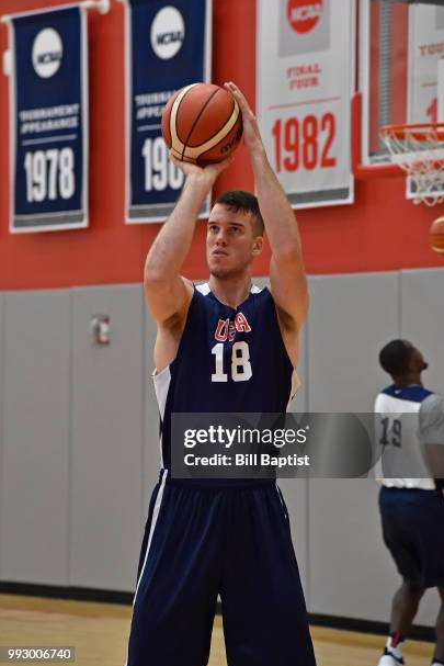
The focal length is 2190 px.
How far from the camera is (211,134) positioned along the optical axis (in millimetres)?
6577

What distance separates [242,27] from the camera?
51.0 feet

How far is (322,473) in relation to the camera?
13845 millimetres

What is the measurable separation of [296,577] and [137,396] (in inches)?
359

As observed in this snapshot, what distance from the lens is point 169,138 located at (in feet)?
22.3

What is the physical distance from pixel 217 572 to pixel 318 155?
843 centimetres

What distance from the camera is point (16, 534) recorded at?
1660 centimetres

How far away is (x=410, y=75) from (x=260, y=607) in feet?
22.0

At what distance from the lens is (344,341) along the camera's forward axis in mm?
13879

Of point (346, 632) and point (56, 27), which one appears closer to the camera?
point (346, 632)

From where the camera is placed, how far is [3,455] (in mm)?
16777

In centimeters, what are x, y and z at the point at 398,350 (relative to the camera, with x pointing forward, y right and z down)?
(1114, 90, 9)

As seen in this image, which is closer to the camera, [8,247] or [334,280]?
[334,280]

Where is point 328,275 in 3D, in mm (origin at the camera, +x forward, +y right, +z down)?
(14021, 682, -365)

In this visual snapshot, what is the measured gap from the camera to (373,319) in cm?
1361

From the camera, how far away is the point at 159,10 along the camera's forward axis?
16.2m

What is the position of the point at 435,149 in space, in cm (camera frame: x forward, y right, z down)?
(1156, 113, -97)

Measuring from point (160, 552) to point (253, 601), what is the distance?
1.07 ft

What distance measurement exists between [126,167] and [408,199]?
10.7 feet

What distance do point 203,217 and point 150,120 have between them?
1.09m
